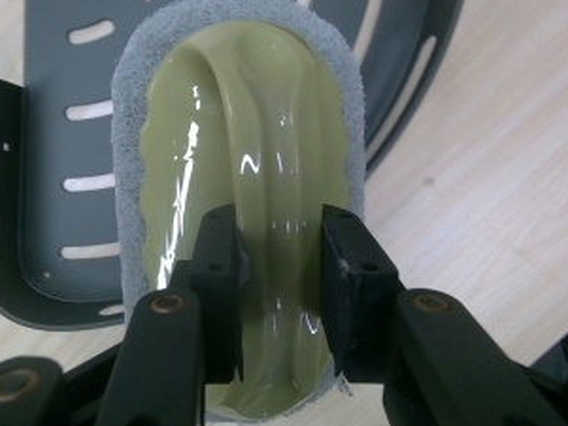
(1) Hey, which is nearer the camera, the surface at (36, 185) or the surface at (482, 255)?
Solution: the surface at (36, 185)
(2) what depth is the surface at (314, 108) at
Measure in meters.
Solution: 0.100 meters
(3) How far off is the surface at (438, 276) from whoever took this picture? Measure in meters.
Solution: 0.278 meters
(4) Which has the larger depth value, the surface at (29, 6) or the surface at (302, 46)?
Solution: the surface at (29, 6)
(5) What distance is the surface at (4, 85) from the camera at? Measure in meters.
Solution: 0.186 meters
